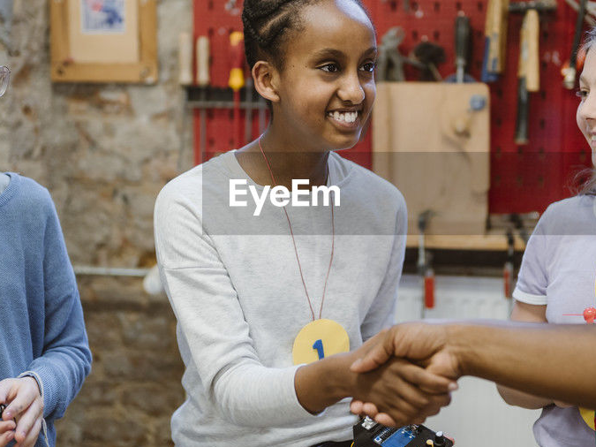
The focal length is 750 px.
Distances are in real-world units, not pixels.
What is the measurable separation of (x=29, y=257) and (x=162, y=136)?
1.47 m

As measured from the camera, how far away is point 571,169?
2.68 meters

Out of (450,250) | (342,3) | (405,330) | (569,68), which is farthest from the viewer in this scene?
(450,250)

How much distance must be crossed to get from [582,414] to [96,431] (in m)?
2.37

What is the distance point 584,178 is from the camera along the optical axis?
2661mm

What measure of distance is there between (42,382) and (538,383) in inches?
38.7

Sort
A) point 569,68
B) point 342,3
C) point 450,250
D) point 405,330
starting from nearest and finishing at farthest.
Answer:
point 405,330 < point 342,3 < point 569,68 < point 450,250

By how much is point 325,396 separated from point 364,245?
38 centimetres

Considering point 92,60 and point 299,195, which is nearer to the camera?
point 299,195

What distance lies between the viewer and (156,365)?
10.4 feet

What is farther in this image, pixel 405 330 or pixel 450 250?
pixel 450 250

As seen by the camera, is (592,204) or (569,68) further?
(569,68)

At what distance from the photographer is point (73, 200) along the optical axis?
10.5 feet

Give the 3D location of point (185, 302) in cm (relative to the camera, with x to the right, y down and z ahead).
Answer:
(-21, 15, 146)

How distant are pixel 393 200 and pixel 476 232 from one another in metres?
1.11

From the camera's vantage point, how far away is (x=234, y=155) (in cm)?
159

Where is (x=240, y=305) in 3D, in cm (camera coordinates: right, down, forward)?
(-11, 16, 149)

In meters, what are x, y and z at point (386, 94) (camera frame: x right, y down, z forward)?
(0.32, -0.46, 2.62)

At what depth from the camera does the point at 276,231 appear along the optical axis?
154cm

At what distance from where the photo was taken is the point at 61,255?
68.1 inches

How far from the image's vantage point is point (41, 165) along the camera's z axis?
3.06 m

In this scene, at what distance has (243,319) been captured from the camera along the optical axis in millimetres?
1467

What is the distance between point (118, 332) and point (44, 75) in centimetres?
109
